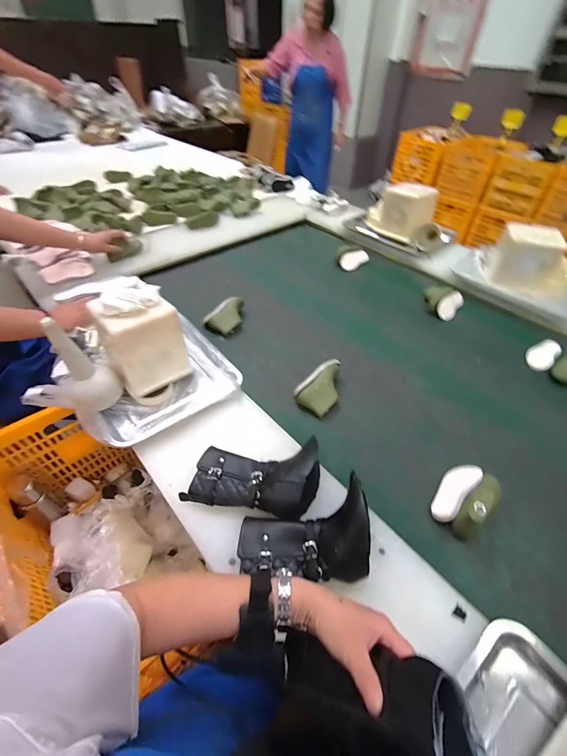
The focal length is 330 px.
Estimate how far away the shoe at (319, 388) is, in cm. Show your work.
Opposite edges: (296, 403), (340, 363)
Actual size across the view ≈ 13.9 cm
Apparent size = √((340 - 296)² + (403 - 363)²) = 59 px
Depth = focal length × actual size / apparent size = 330 × 13.9 / 59 = 77.7 cm
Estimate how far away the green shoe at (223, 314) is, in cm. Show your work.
Opposite edges: (206, 329), (242, 298)
Actual size across the view ≈ 13.4 cm
Apparent size = √((242 - 206)² + (329 - 298)²) = 48 px
Depth = focal length × actual size / apparent size = 330 × 13.4 / 48 = 92.1 cm
